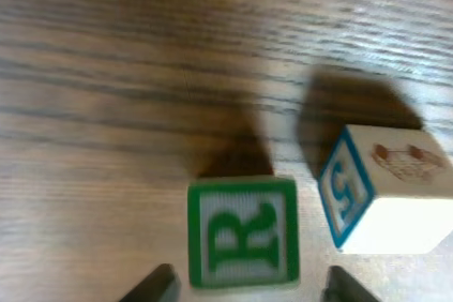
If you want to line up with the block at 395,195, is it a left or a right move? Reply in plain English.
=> The block at 395,195 is positioned to the gripper's right.
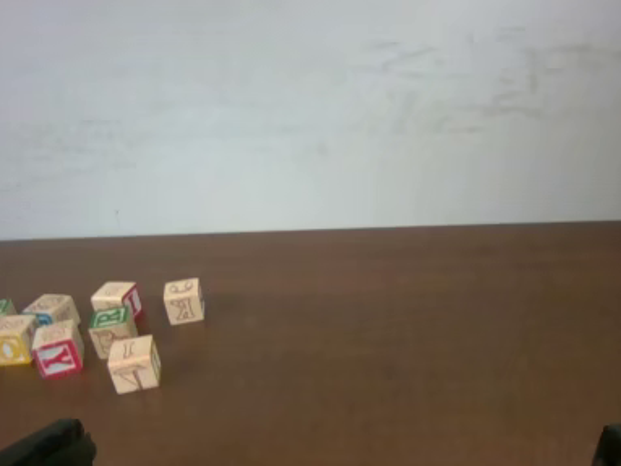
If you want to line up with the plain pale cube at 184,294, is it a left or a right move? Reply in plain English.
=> The plain pale cube at 184,294 is positioned to the gripper's left.
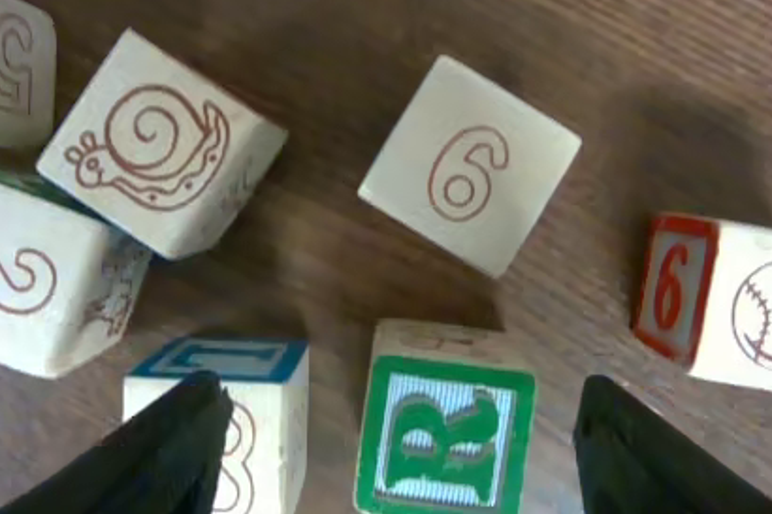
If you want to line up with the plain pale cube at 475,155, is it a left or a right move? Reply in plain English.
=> The plain pale cube at 475,155 is positioned to the gripper's right.
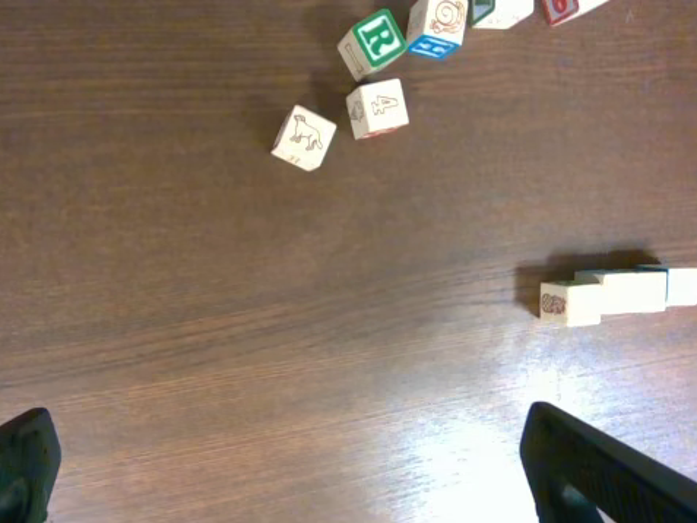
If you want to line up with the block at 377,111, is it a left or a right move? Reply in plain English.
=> The block at 377,111 is positioned to the gripper's right.
